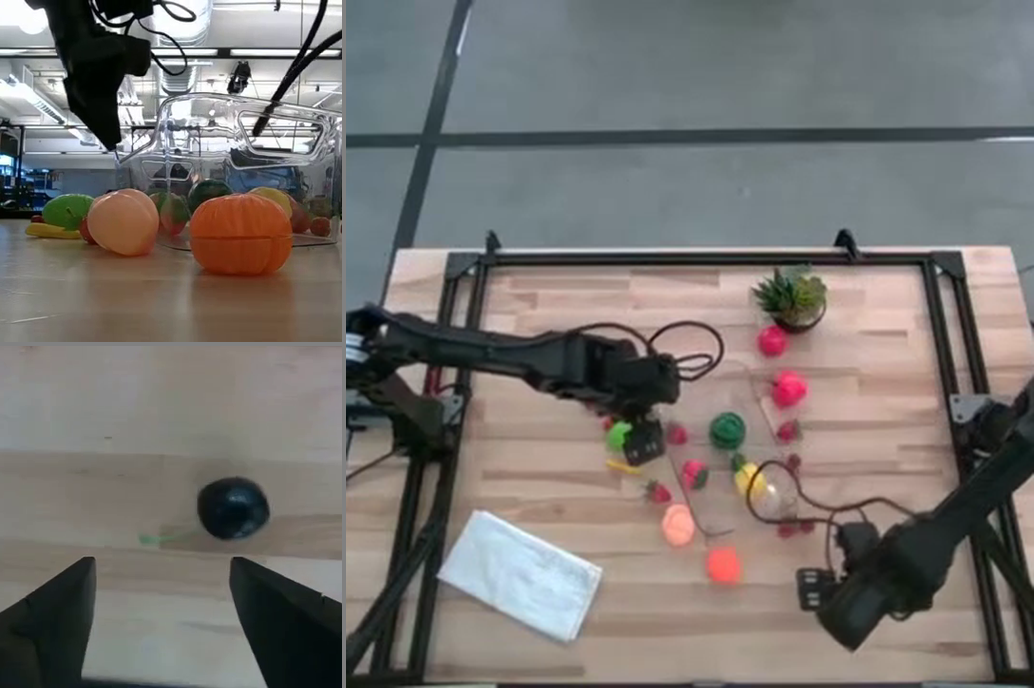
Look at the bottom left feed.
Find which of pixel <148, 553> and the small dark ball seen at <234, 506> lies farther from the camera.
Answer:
pixel <148, 553>
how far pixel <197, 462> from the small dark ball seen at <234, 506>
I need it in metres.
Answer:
0.022
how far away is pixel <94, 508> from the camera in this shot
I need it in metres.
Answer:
0.131
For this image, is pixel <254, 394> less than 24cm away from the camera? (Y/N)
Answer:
Y.
